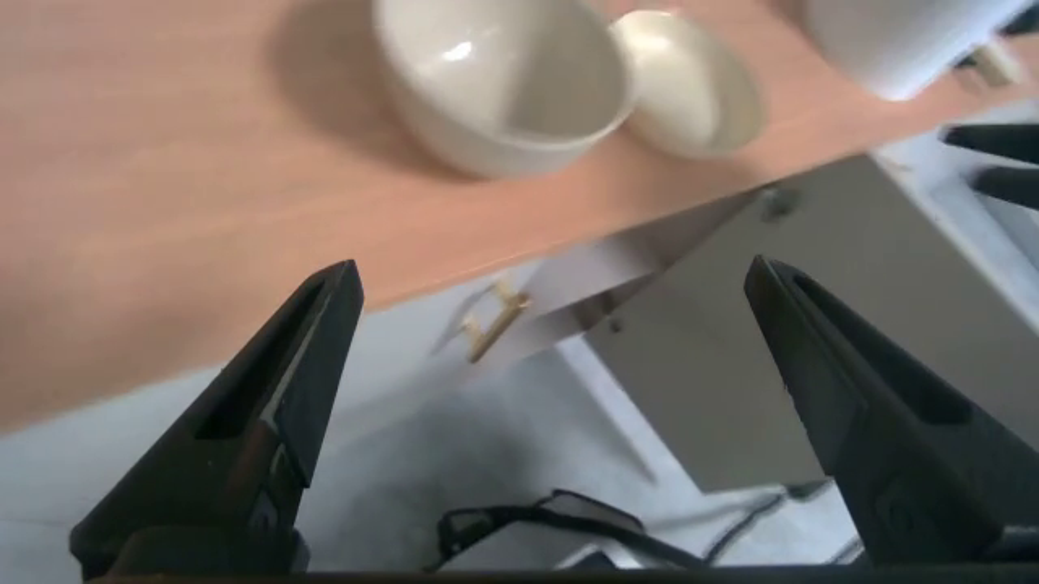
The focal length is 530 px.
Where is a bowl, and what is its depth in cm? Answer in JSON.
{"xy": [507, 67], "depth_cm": 35.5}
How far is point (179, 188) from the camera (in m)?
0.247
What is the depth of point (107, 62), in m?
0.265
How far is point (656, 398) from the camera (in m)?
0.976
